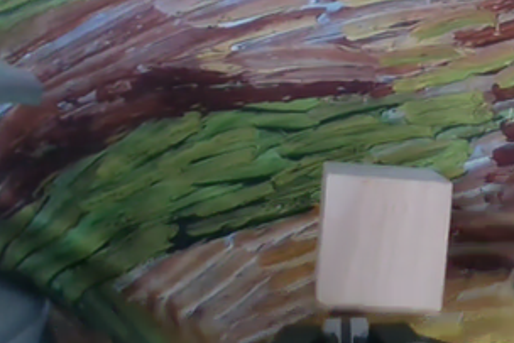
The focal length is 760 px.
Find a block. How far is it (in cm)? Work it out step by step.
Pixel: (386, 203)
Edges: (320, 234), (447, 243)
Size in pixels = √((447 − 320)² + (243 − 234)²) = 127 px
Physical size ≈ 6.0 cm
Distance from the camera = focal length × physical size / size in pixels = 760 × 6.0 / 127 = 35.9 cm
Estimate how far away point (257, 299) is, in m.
0.41
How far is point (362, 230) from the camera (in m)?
0.36
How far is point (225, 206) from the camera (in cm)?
40.9
